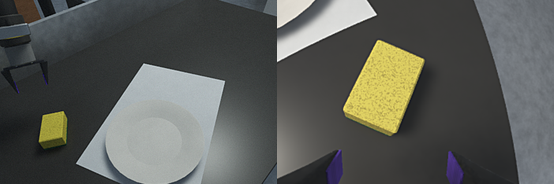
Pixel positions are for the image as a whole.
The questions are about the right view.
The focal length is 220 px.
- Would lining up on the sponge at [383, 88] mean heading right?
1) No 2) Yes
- 1
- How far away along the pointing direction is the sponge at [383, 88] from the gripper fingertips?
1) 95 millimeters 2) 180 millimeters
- 1
